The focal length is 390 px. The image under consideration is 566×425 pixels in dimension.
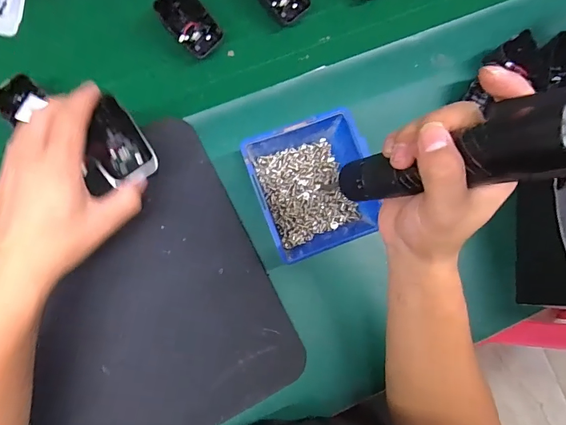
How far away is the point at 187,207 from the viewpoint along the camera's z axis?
1.289 feet

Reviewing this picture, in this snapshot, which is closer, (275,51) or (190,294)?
(190,294)

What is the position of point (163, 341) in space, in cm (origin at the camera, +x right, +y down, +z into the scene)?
(-11.8, 12.8, 37.1)

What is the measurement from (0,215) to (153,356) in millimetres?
188

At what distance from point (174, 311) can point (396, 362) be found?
0.701ft

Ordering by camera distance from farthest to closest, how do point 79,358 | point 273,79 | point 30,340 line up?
point 273,79 → point 79,358 → point 30,340

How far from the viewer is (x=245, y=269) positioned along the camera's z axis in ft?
1.290

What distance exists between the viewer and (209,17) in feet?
1.370

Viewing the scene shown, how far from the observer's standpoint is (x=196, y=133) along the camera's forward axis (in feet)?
1.334

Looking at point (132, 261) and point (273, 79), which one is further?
point (273, 79)

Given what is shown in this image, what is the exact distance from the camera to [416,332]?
30.3cm

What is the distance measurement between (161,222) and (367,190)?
0.685ft

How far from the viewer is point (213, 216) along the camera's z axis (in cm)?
39.7

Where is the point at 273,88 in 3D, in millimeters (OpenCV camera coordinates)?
(-11, -135, 431)

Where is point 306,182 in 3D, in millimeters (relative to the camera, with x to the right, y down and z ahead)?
(24, -31, 404)

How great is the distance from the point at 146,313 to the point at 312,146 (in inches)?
9.47

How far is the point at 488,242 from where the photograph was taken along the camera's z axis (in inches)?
18.02

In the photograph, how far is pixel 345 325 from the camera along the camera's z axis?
1.332ft

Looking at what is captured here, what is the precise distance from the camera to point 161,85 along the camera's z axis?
41.9cm

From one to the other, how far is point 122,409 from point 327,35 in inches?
17.70

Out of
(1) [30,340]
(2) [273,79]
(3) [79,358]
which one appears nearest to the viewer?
(1) [30,340]

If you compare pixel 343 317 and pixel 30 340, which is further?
pixel 343 317

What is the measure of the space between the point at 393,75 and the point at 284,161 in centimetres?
17.5
